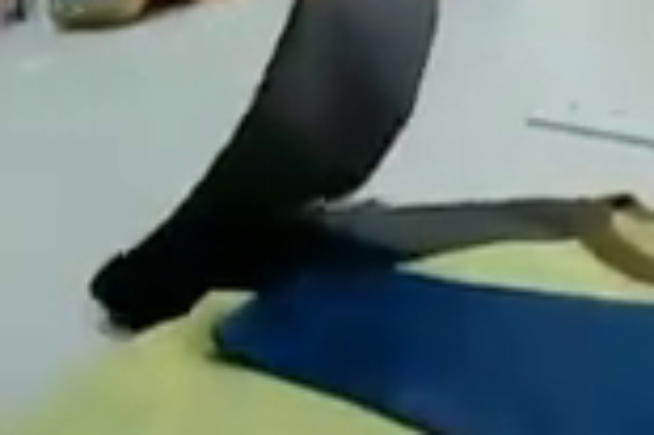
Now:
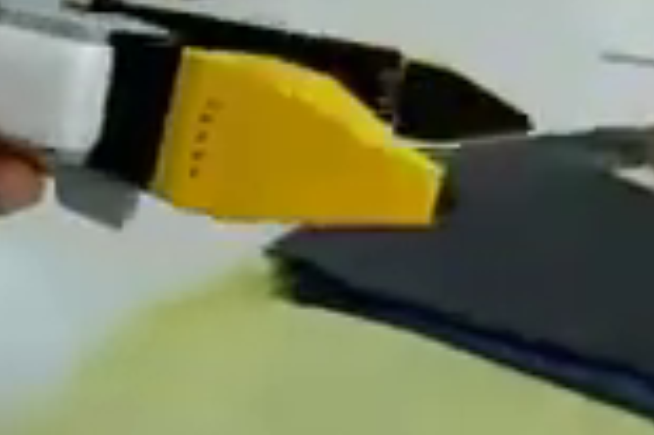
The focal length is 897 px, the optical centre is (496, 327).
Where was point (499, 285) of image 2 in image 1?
[431, 355]
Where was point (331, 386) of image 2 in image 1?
out of view
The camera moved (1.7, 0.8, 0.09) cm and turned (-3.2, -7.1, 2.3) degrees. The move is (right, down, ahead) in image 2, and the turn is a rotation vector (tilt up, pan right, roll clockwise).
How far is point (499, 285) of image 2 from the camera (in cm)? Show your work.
Same point in image 1: (431, 355)
Lens distortion: small
With the camera's turn undone = (431, 355) rotated by (3.2, 7.1, -2.3) degrees = (542, 305)
Disparity in x = 542 − 499 = 43 px
Pixels from centre = 542 − 496 = 46 px
Depth = (focal length × move right − pixels from centre × move ahead) / disparity = (897 × 1.7 − 46 × 0.09) / 43 = (1524.9 − 4.14) / 43 = 1520.76 / 43 = 35.4 cm
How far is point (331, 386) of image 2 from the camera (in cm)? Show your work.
Same point in image 1: out of view, so can't triangulate
Depth ≈ 32.1 cm
